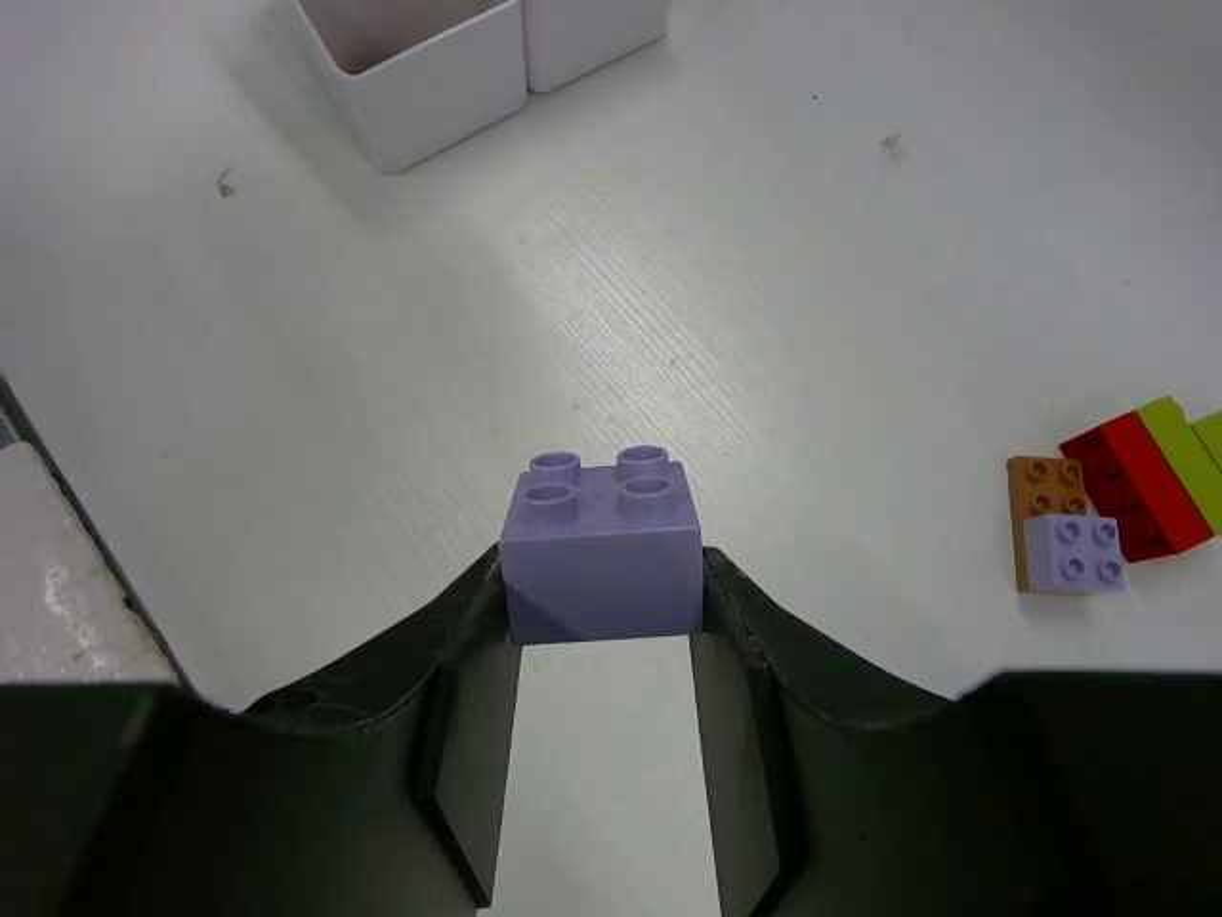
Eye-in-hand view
Q: Sweeping the orange-brown lego at pixel (1045, 486) closer to the lilac brick at pixel (600, 543): fingers go on which side of the orange-brown lego at pixel (1045, 486), left or right, in the camera view?
A: right
Q: If the picture were rotated 270 degrees clockwise, would the lilac brick at pixel (600, 543) appear above or below the long red lego at pixel (1135, 486)?
A: below
